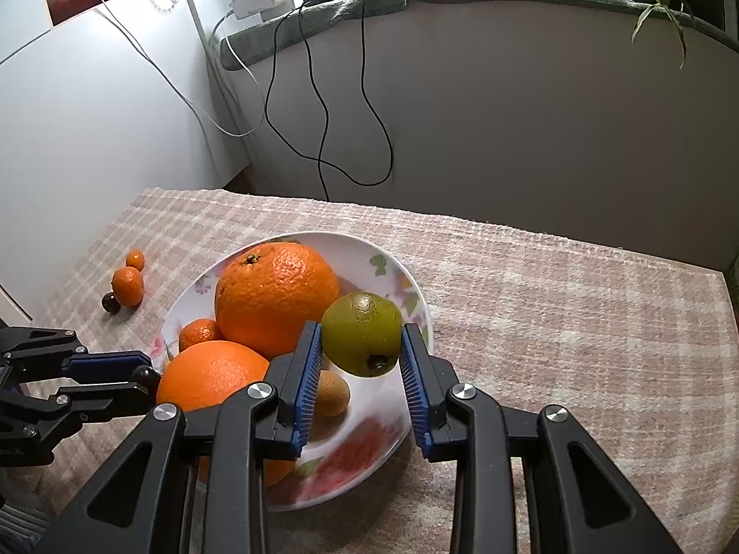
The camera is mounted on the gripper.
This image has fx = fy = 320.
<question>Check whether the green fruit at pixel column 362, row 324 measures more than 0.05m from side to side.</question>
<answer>no</answer>
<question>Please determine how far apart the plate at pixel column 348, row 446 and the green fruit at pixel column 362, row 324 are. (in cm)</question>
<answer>6.3cm</answer>
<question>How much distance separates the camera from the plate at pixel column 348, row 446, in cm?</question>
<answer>12.3cm</answer>
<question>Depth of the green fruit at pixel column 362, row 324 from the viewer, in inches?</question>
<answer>4.3in</answer>
